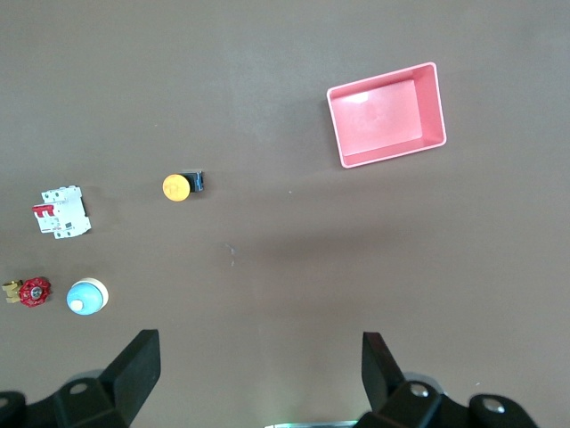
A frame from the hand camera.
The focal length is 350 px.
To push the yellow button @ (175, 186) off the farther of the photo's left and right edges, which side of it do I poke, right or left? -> left
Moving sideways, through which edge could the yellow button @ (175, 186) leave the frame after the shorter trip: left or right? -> left
